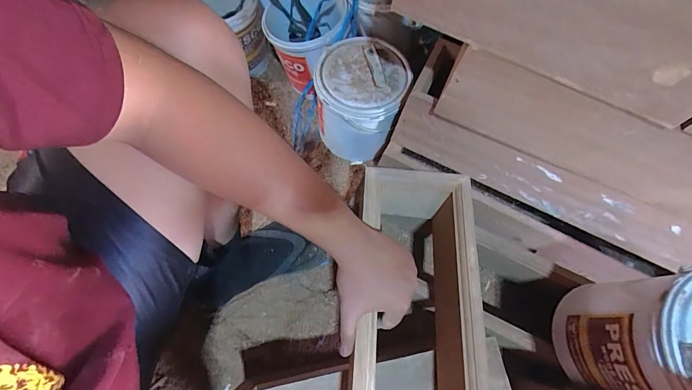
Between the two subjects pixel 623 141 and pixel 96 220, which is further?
pixel 623 141

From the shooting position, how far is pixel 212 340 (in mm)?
631

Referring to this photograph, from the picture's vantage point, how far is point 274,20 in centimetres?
73.8

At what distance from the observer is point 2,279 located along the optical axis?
7.14 inches

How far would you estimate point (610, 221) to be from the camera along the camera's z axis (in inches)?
21.61

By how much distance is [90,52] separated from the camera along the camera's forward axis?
0.220 m

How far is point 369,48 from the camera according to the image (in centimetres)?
61.5

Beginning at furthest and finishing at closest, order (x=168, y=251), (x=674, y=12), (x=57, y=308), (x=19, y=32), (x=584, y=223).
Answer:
(x=584, y=223)
(x=168, y=251)
(x=674, y=12)
(x=57, y=308)
(x=19, y=32)

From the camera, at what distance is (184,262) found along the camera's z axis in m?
0.401

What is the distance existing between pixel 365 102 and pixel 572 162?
1.049ft

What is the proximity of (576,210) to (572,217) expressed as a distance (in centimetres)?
2.3

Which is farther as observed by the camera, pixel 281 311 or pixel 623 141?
pixel 281 311

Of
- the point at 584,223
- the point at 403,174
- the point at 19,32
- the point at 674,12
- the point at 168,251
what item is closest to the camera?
the point at 19,32

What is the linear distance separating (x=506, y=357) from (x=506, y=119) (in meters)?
0.404

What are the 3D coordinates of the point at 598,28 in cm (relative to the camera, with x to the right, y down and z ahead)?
(23.6, -15.5, 32.6)

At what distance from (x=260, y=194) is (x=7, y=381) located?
192 millimetres

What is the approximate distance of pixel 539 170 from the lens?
52.8cm

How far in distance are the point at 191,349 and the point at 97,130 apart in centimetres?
50.6

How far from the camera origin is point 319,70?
1.980ft

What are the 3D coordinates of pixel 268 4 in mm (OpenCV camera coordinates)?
(-154, -377, 693)

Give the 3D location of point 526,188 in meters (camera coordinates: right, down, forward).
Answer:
(0.297, -0.011, 0.576)

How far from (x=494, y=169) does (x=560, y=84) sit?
203 millimetres

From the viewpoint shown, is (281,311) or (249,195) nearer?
(249,195)
